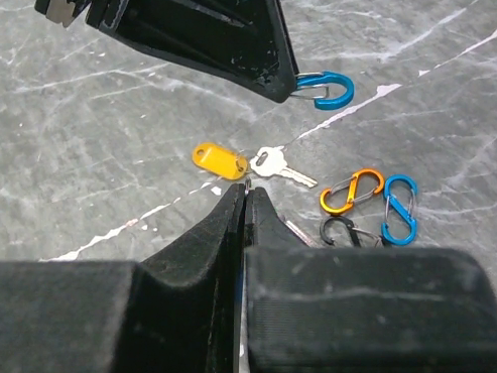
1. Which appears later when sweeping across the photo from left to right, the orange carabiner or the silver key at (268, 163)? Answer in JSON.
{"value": "the orange carabiner"}
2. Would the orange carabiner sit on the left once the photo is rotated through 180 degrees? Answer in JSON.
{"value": "yes"}
